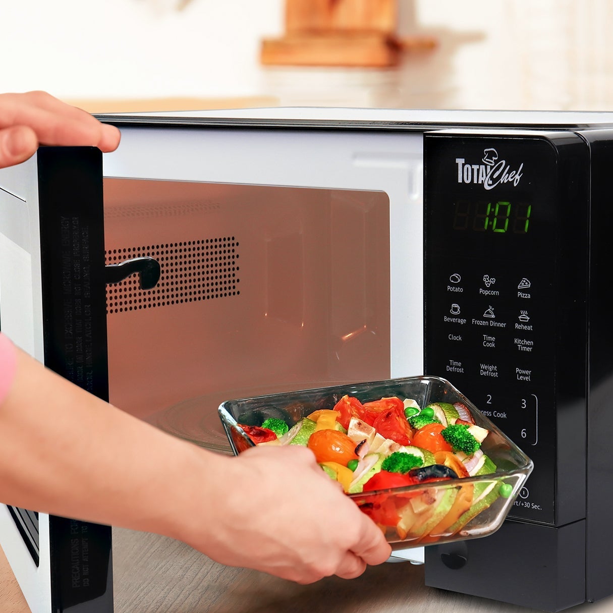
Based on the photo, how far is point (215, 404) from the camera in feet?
3.54

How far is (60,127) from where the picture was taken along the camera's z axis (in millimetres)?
645

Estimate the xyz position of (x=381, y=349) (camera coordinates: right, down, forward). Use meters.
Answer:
(0.07, 0.04, 1.03)

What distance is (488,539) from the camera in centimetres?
71

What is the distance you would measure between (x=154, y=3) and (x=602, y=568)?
8.02 ft

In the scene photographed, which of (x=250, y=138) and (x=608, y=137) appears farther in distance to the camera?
(x=250, y=138)

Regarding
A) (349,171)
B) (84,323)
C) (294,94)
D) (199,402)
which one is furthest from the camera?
(294,94)

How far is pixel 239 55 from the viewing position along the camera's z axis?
2839 mm

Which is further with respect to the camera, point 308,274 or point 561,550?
point 308,274

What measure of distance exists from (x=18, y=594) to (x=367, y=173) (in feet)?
1.23

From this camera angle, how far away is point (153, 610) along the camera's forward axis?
738mm

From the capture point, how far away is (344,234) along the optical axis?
1232 mm

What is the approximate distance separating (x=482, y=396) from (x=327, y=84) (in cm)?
201

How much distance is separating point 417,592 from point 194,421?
0.34 m

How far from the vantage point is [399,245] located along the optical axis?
74 centimetres

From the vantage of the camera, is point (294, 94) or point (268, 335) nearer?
point (268, 335)

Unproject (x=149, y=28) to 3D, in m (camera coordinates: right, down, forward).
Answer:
(-0.41, -0.72, 2.90)

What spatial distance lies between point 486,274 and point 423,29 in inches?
83.8

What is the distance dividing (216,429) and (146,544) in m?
0.16

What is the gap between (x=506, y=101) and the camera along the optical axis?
2689 mm

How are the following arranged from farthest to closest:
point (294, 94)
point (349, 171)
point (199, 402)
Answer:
point (294, 94) → point (199, 402) → point (349, 171)

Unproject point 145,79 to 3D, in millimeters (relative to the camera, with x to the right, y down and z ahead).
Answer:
(-421, -594, 2917)

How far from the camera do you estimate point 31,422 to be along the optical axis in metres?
0.45
